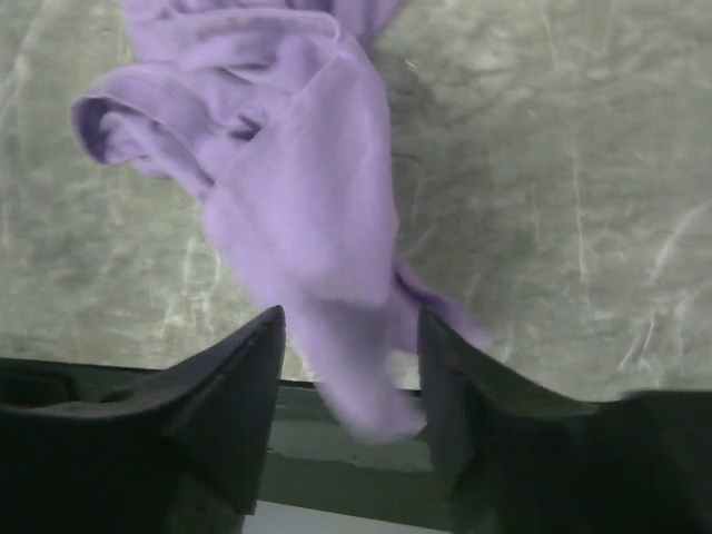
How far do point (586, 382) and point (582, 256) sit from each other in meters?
0.081

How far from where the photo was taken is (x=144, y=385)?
0.084 m

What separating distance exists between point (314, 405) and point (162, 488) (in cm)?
28.9

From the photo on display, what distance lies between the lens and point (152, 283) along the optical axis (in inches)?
14.21

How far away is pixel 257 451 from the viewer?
0.362ft

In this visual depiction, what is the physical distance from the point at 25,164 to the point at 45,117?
5.1 cm

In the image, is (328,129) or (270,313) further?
(328,129)

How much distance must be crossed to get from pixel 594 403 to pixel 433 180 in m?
0.173

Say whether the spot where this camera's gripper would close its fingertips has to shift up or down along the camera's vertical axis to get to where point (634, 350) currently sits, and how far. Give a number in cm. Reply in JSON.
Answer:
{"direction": "down", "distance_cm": 3.3}

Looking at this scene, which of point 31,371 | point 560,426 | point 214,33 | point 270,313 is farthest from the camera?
point 31,371

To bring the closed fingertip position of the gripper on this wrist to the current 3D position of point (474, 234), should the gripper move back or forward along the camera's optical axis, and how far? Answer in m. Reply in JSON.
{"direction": "forward", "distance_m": 0.118}

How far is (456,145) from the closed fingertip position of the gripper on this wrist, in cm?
15.2

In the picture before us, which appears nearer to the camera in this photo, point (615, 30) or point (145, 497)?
point (145, 497)

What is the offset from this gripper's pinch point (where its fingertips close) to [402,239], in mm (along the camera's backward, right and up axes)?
(-134, 30, 35)

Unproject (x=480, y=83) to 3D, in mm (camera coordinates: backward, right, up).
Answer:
(-244, 65, 101)

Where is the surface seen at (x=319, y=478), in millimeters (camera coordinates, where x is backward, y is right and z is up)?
(-357, -37, -176)

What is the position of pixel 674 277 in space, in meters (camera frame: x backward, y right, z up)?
(-0.240, 0.172, -0.007)

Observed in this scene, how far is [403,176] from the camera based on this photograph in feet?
0.890

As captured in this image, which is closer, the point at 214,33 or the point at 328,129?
the point at 328,129

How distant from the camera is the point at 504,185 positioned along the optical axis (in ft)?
0.834

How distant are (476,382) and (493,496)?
23mm

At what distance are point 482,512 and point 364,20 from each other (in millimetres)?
258

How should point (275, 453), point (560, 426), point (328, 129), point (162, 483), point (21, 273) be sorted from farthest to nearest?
point (21, 273), point (275, 453), point (328, 129), point (162, 483), point (560, 426)

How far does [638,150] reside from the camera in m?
0.229

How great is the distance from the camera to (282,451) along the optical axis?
14.25 inches

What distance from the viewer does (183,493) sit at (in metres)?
0.068

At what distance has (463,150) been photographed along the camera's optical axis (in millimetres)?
256
